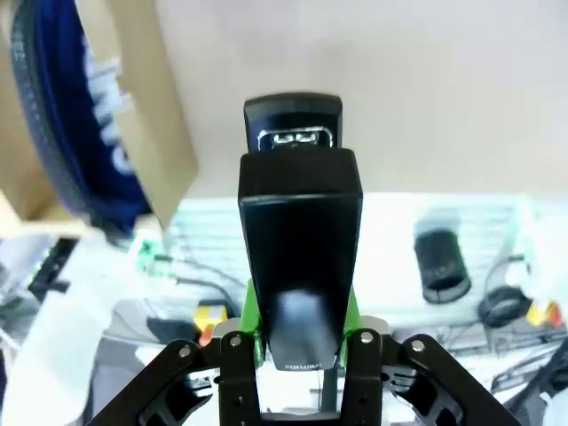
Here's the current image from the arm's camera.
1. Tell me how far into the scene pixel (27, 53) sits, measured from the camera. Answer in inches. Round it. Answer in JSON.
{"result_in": 5}
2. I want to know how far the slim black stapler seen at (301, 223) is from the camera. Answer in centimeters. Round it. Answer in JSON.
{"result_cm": 9}
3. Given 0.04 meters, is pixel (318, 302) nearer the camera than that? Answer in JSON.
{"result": false}
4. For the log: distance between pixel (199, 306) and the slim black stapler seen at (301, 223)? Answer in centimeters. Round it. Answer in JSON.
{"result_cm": 68}
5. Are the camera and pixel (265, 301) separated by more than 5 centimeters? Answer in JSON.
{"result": true}
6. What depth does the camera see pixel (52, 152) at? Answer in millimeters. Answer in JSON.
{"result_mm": 160}
